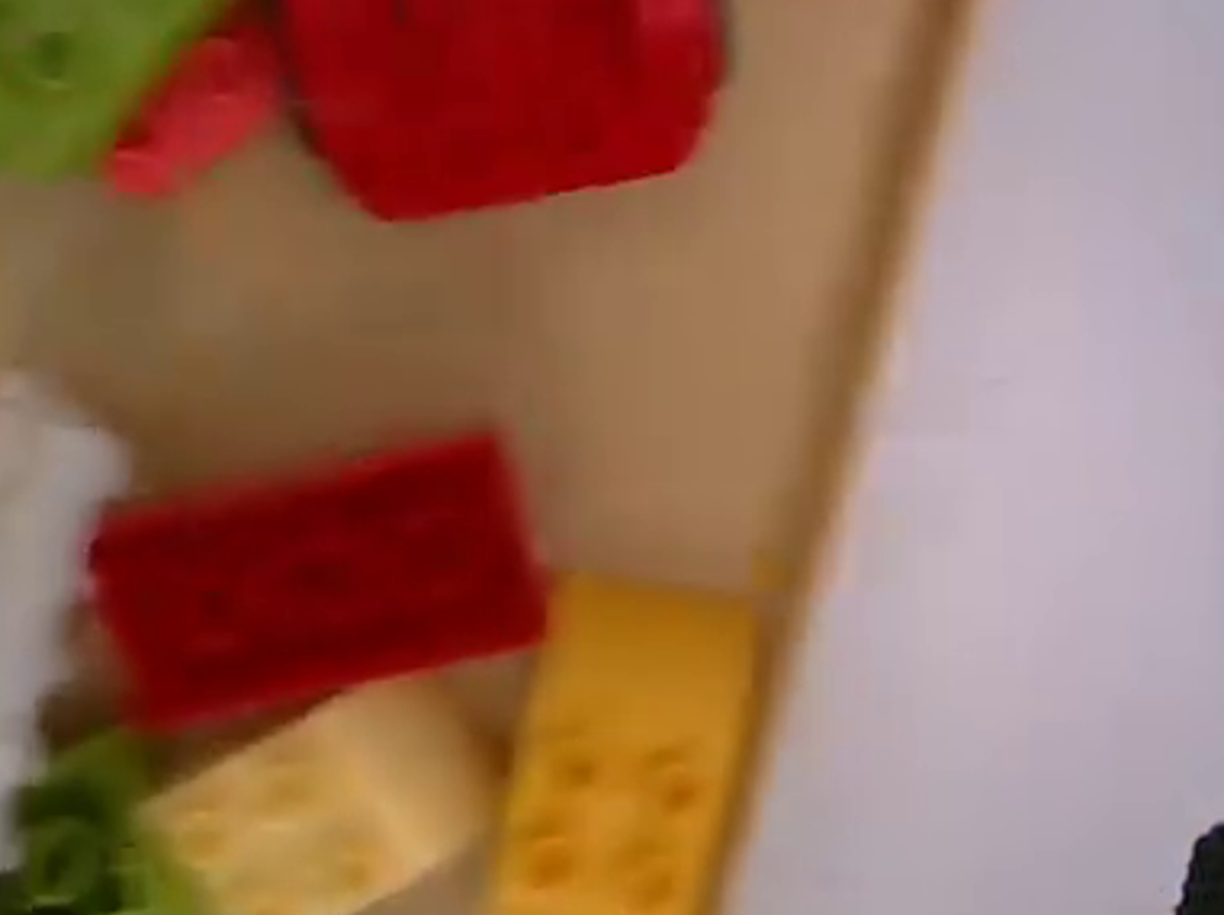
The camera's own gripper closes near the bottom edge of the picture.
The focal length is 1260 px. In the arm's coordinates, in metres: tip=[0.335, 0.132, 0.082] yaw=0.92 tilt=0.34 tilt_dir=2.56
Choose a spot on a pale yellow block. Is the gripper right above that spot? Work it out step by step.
Pale yellow block: at (326, 817)
Where the gripper would land: (596, 593)
Offset right in the picture ≈ -0.042 m
Offset up in the picture ≈ -0.034 m
Picture right, in the arm's axes = (cos(yaw), sin(yaw)) = (cos(0.92), sin(0.92)) = (0.606, 0.796)
Picture up, in the arm's axes = (-sin(yaw), cos(yaw)) = (-0.796, 0.606)
Move = offset right · picture right + offset up · picture up = -0.042 · (0.606, 0.796) + (-0.034) · (-0.796, 0.606) = (0.002, -0.054) m
Goal = tip + move = (0.335, 0.132) + (0.002, -0.054) = (0.337, 0.078) m
Distance to move = √(0.002² + (-0.054)²) = 0.054 m
Lined up (within 0.02 m)? 0.054 ≥ 0.02, so no
